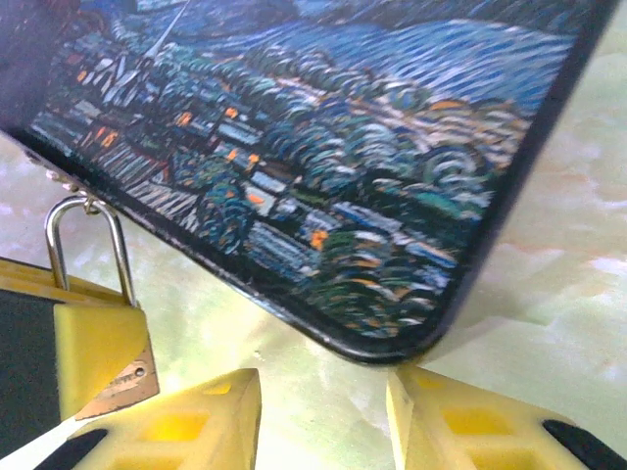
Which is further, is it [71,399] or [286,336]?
[286,336]

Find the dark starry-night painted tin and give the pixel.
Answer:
(323,147)

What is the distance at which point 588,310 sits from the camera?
13.0 centimetres

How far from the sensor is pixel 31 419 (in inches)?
4.17

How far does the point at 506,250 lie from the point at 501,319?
2.7cm

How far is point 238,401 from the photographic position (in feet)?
0.240

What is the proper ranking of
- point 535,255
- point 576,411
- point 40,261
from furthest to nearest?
point 40,261, point 535,255, point 576,411

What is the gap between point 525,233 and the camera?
0.476 ft

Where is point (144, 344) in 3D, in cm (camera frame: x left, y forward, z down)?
(6.4, 14.0, 4.0)

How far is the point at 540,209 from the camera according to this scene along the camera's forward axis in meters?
0.147

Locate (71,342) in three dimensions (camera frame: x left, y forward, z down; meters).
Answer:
(0.071, 0.110, 0.031)

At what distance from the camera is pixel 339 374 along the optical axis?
5.73 inches

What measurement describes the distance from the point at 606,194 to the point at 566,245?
26 millimetres

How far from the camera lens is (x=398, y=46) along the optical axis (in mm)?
84

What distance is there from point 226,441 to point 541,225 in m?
0.135

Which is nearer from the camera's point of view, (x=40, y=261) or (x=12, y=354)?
(x=12, y=354)

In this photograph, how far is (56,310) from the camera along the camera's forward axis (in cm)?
10.7

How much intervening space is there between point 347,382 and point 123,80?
0.126m
